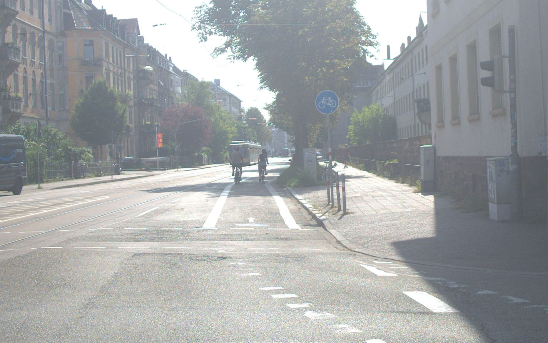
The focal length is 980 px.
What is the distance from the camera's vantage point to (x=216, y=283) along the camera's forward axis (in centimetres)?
1121

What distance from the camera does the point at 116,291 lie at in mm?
10636

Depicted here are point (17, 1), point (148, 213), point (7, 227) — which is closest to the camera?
point (7, 227)

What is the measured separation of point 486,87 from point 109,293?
38.9 feet

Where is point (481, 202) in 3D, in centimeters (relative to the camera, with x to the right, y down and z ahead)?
(395, 65, 1851)

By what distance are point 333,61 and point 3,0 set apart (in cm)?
3541

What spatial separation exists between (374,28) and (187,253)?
42.4 m

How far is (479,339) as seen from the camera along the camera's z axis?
831 centimetres

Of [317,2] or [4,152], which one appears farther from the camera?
[317,2]

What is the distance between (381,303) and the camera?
30.7 ft

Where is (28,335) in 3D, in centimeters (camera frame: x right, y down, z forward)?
(-200, 136, 801)

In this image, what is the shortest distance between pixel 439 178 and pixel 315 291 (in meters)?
17.8

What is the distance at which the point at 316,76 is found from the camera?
4566 cm

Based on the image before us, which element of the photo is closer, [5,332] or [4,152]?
[5,332]

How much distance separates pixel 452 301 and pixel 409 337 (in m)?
2.16

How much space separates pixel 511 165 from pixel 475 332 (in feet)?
30.7

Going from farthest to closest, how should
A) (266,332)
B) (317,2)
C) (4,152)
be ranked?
(317,2) > (4,152) > (266,332)

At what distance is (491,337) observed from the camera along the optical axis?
301 inches

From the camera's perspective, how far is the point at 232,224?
20309mm

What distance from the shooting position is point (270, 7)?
51018 mm

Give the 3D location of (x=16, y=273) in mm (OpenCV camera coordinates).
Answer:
(-3185, 1311, 12200)

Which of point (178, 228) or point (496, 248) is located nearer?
point (496, 248)

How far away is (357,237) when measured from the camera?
17.4 meters
